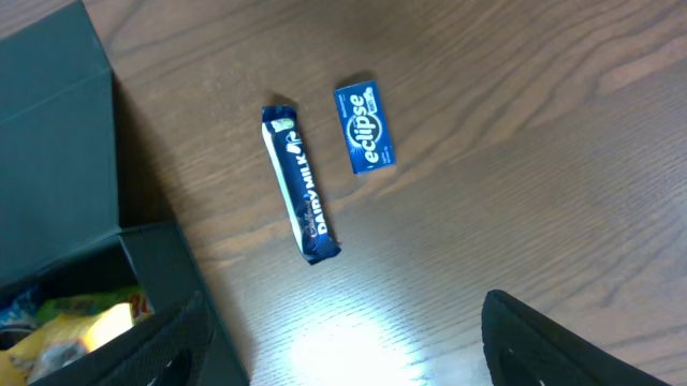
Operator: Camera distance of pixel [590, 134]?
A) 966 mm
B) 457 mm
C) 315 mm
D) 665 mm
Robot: C
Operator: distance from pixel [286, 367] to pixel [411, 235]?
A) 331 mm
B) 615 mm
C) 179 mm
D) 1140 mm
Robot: C
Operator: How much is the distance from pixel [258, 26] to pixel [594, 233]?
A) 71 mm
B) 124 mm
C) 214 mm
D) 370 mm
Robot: D
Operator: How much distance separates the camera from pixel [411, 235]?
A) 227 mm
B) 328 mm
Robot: B
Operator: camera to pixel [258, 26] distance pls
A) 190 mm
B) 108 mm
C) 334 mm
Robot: C
